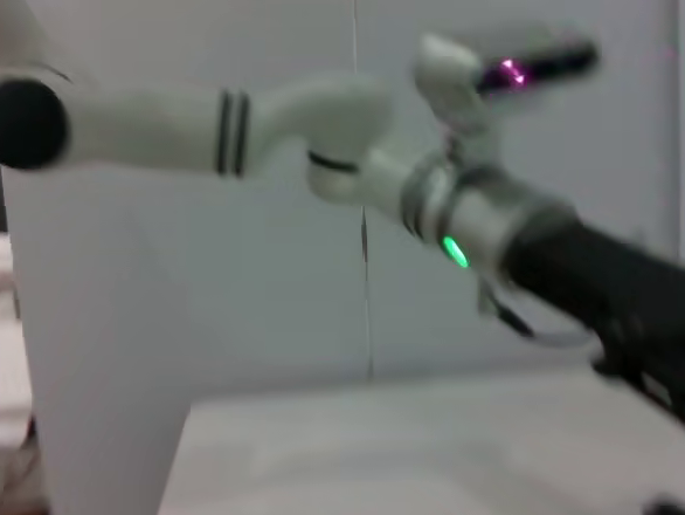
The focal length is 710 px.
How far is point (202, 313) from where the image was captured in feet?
2.589

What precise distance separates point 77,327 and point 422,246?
1.283ft

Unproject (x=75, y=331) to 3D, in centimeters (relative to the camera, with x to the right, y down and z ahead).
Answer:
(-29.0, 8.1, 77.5)

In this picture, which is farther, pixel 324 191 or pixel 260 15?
pixel 260 15

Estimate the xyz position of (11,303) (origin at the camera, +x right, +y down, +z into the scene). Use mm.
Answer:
(-790, 110, 1709)

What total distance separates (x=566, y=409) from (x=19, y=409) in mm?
590

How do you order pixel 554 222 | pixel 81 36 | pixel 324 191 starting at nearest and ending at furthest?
1. pixel 554 222
2. pixel 324 191
3. pixel 81 36

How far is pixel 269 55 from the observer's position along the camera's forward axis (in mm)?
764

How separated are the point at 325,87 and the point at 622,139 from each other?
1.473 feet

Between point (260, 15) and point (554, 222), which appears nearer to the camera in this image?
point (554, 222)

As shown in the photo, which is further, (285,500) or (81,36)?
(81,36)

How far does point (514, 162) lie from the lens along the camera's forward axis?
0.815 meters

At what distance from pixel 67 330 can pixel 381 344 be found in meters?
0.347

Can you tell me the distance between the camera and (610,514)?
50.2 centimetres

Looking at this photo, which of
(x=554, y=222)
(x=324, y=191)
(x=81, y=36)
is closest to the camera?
(x=554, y=222)

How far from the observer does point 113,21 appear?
0.739m

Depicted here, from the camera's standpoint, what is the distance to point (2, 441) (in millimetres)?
1714

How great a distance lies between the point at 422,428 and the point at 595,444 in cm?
15.4

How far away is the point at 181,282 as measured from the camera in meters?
0.781

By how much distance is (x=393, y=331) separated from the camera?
82.1 cm

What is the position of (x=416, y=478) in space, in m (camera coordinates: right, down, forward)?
(0.059, 0.176, 0.566)

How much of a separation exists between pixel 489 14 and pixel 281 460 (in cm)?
52.5

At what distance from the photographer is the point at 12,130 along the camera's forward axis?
479 mm
